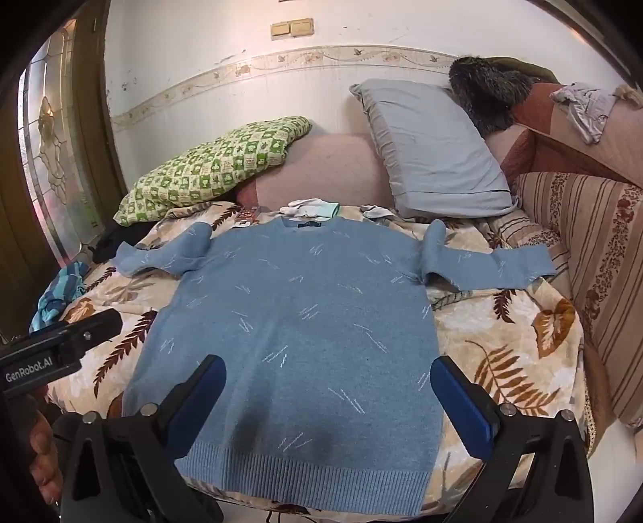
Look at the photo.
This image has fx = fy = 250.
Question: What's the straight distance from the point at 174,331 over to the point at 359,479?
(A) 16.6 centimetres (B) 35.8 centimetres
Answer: (B) 35.8 centimetres

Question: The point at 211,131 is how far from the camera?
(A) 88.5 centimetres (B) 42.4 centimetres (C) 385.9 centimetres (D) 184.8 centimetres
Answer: (A) 88.5 centimetres

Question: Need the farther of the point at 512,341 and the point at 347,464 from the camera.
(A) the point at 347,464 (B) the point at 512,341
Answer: (B) the point at 512,341

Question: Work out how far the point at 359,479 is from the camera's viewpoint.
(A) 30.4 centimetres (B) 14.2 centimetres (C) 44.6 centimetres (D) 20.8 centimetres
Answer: (D) 20.8 centimetres

